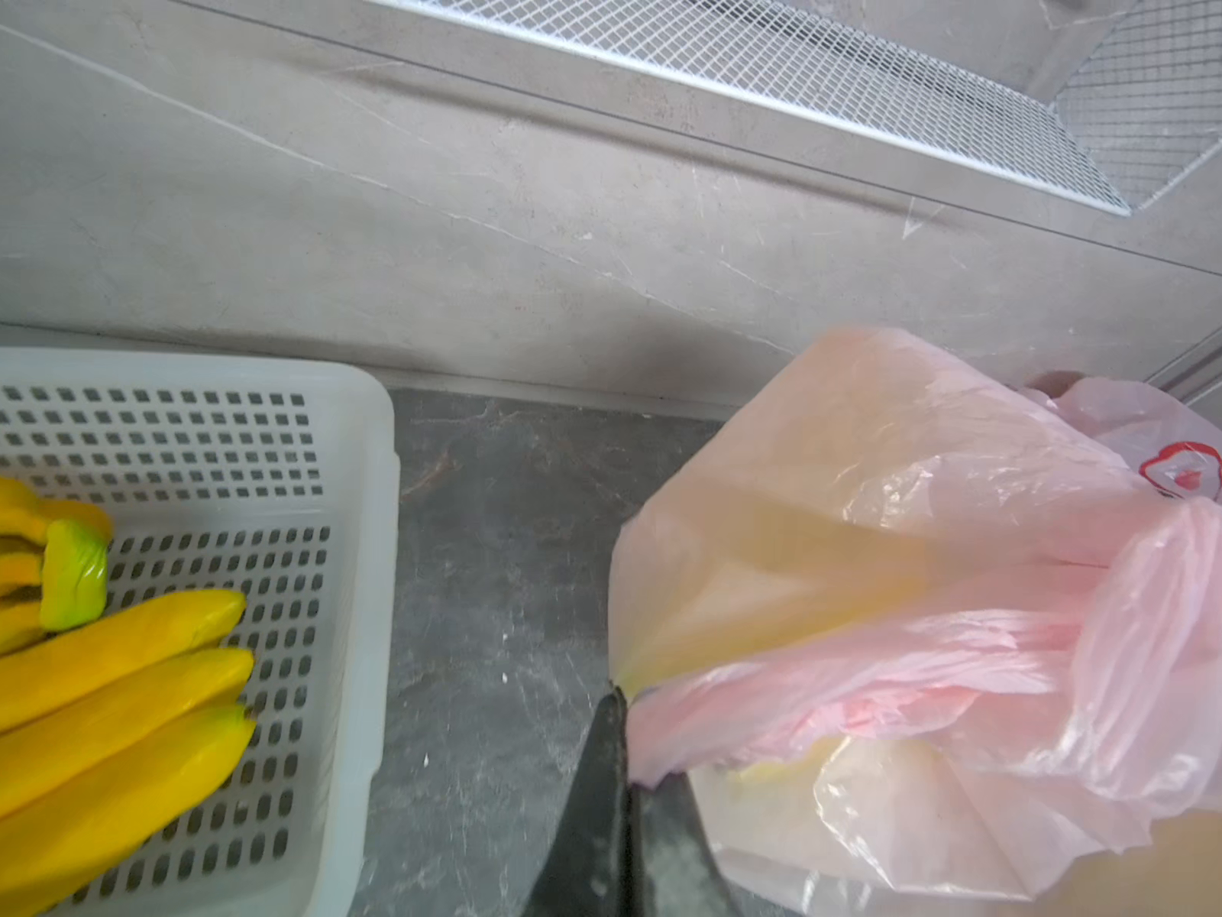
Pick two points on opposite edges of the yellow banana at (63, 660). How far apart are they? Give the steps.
True size ≈ 3.0 cm
Opposite edges: (55, 637), (77, 699)
Size in pixels = sqrt((77 - 55)^2 + (699 - 637)^2) = 66 px
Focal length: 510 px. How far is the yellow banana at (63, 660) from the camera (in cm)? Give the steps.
Distance = focal length * true size / size in pixels = 510 * 3.0 / 66 = 23.2 cm
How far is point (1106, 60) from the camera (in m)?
0.298
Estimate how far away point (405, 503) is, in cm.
37.5
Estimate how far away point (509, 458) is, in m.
0.421
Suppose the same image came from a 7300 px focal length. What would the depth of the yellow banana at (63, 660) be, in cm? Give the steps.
Distance = focal length * true size / size in pixels = 7300 * 3.0 / 66 = 331.8 cm
